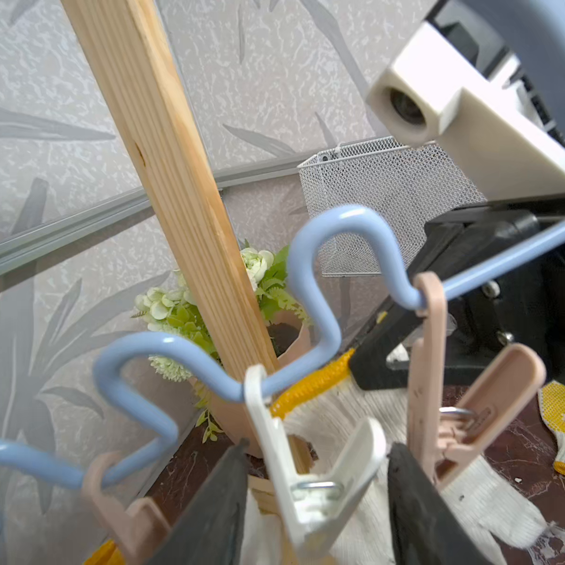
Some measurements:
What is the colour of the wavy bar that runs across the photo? The wavy bar is light blue.
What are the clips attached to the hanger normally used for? They are normally used for holding laundry in place while it hangs.
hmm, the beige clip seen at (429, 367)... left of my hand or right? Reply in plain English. The beige clip seen at (429, 367)? right.
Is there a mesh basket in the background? Yes, there is a mesh basket in the background.
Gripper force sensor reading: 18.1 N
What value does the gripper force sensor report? The gripper force sensor reports 18.1 N.
